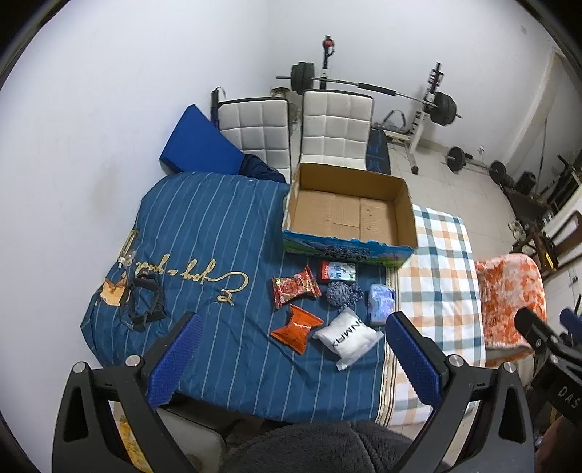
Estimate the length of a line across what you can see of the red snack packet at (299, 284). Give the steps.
True span ~ 10.8 cm
Opposite edges: (273, 292), (315, 280)
Span in the image = sqrt((315 - 273)**2 + (292 - 280)**2) = 44 px
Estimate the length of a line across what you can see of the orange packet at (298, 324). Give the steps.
True span ~ 9.4 cm
Opposite edges: (285, 345), (307, 311)
Span in the image = sqrt((307 - 285)**2 + (345 - 311)**2) = 40 px
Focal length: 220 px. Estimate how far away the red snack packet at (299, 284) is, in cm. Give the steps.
Distance from the camera = focal length * true span / span in the image = 220 * 10.8 / 44 = 54.0 cm
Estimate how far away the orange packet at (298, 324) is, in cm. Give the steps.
Distance from the camera = focal length * true span / span in the image = 220 * 9.4 / 40 = 51.7 cm
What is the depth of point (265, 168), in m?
1.135
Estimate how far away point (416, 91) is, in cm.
152.4
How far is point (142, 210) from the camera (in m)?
0.630
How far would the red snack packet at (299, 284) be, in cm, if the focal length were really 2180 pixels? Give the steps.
Distance from the camera = focal length * true span / span in the image = 2180 * 10.8 / 44 = 535.1 cm
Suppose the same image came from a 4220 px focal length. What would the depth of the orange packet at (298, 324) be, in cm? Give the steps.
Distance from the camera = focal length * true span / span in the image = 4220 * 9.4 / 40 = 991.7 cm
